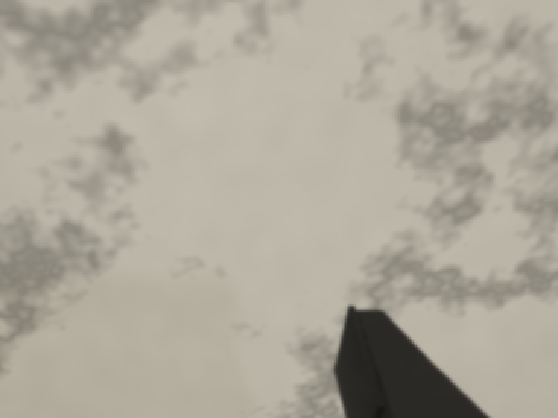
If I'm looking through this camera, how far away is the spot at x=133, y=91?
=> 13.7cm
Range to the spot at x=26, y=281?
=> 16.0cm
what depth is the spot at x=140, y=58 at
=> 13.4cm
